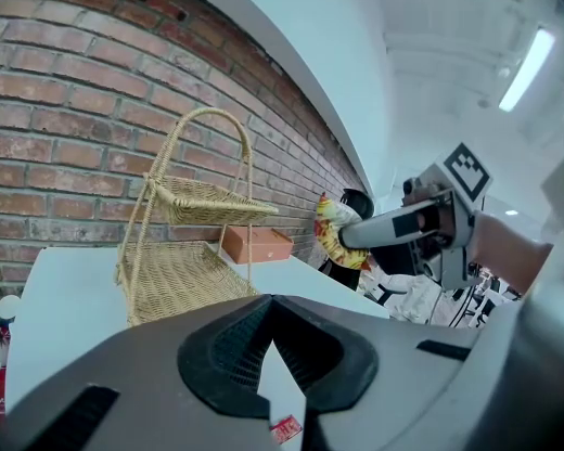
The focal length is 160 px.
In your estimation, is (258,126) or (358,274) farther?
(358,274)

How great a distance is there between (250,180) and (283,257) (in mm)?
413

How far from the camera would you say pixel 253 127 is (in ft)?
1.652

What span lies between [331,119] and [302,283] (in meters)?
0.764

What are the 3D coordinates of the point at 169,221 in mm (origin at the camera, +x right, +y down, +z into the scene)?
(-118, -3, 150)

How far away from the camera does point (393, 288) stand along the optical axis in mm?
913

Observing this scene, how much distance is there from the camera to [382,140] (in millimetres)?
1560

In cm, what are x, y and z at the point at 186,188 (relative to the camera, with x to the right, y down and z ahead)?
(-18.8, -7.3, 28.5)

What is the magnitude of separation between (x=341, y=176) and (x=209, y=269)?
127.7cm

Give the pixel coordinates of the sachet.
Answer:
(286, 428)

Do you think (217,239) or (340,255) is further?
(217,239)

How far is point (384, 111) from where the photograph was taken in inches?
52.63

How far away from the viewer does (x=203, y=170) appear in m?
0.430

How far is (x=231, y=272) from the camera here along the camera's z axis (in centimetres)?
35.2

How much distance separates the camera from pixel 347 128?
772 mm

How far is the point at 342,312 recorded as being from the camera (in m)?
0.084

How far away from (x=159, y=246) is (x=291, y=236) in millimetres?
768

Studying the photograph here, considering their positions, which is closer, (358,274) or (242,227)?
(242,227)
